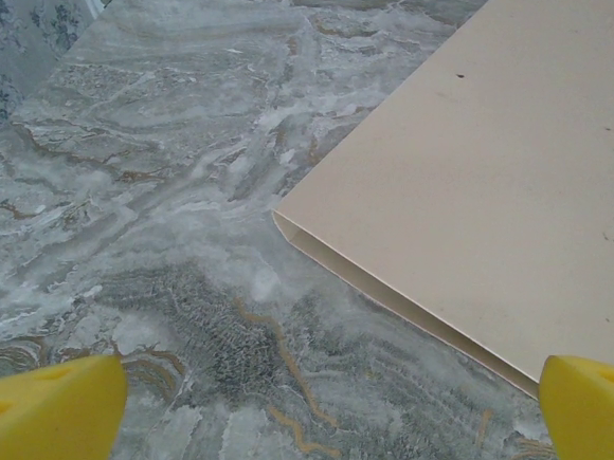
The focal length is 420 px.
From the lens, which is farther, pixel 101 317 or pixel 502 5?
pixel 502 5

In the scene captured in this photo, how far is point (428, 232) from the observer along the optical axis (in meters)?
0.16

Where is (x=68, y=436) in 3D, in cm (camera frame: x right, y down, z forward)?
(-4.4, 3.8, 7.7)

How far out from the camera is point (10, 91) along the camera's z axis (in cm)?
33.4

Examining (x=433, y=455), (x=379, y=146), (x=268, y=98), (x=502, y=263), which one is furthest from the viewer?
(x=268, y=98)

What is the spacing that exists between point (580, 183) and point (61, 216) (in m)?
0.24

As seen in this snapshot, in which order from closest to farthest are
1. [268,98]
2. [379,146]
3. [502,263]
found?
[502,263] → [379,146] → [268,98]

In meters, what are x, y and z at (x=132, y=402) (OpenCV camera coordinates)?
(-0.062, 0.061, 0.150)

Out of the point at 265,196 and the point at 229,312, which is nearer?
the point at 229,312

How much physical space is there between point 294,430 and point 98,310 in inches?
3.71

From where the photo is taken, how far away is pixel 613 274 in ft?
0.48

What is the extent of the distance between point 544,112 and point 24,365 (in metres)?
0.25

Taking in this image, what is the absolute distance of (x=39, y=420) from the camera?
0.07m

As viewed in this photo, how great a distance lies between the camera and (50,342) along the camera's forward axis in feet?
0.55

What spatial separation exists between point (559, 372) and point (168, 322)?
0.14 meters

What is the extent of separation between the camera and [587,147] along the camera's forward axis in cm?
18.1

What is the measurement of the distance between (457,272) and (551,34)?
0.581 feet

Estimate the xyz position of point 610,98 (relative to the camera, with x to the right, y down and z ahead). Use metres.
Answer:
(0.152, -0.066, 0.199)

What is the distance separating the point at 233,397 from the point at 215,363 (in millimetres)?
15

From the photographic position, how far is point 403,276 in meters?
0.15

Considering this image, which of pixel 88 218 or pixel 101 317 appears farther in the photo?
pixel 88 218

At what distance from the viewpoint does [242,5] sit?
0.32 metres

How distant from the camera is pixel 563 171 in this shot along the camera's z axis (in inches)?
6.85
